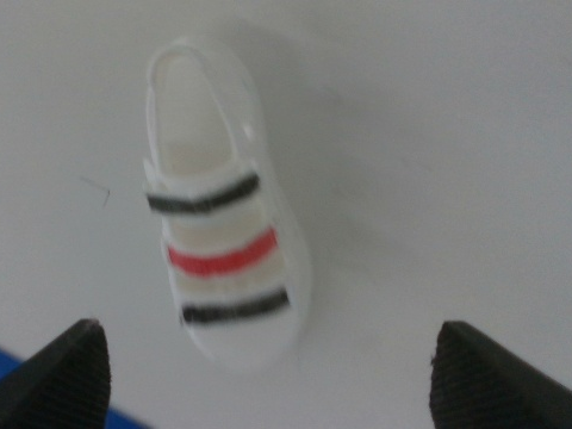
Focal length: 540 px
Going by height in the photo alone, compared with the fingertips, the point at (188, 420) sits lower.
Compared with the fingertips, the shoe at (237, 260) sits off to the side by 0.9 cm left.
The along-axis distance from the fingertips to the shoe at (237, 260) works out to 8.6 cm.
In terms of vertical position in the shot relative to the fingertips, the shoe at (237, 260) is further up.
